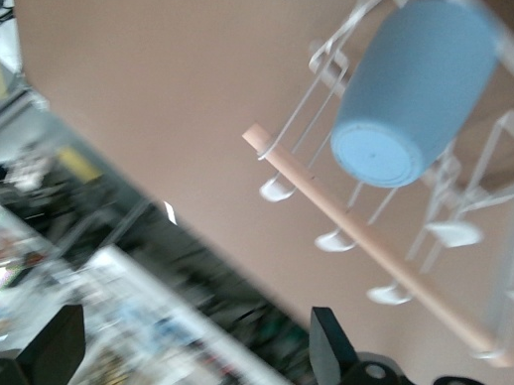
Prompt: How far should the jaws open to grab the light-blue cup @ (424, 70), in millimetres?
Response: approx. 64 millimetres

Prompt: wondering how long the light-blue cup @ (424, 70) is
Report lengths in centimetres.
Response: approx. 11.0 centimetres

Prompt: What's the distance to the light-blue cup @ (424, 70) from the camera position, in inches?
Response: approx. 7.7 inches

